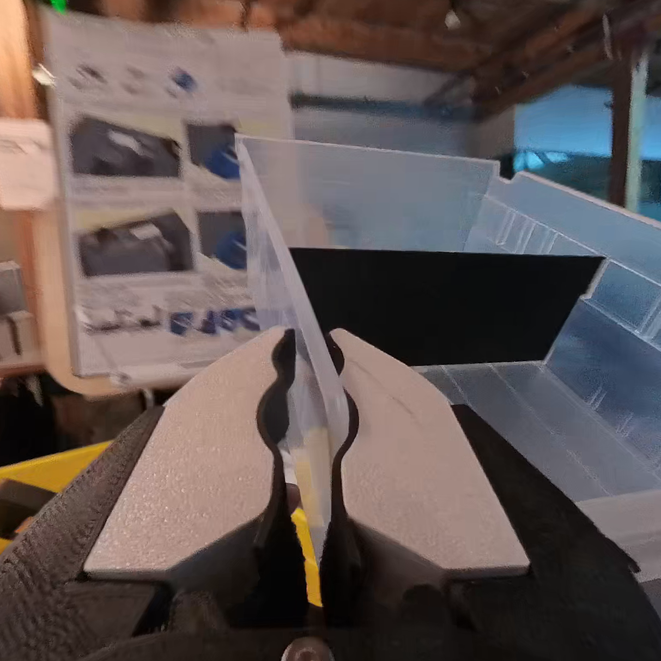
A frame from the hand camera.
From where the picture was taken, the surface at x=327, y=132 is about 202 inches away.
The surface at x=19, y=507 and the surface at x=208, y=501 are 14 inches apart.
Checking the surface at x=208, y=501 against the surface at x=91, y=389, the one with less depth is the surface at x=208, y=501.
In this image, the depth of the surface at x=293, y=403 is roughly 6 inches.
In this photo, of the surface at x=490, y=444 and the surface at x=37, y=455, the one closer to the camera is the surface at x=490, y=444.
The distance of the surface at x=490, y=444 from the surface at x=293, y=403 is about 4 inches.
The surface at x=19, y=507 appears at a camera distance of 13 inches.
The 3D distance between the surface at x=327, y=132 and the surface at x=37, y=455 comes to 176 inches.
